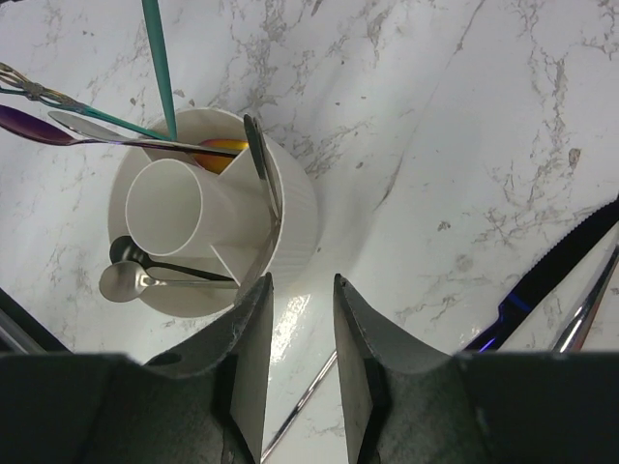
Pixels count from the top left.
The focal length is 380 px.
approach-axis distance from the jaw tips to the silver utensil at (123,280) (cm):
6.6
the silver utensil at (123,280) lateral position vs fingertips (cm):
12.7 to the left
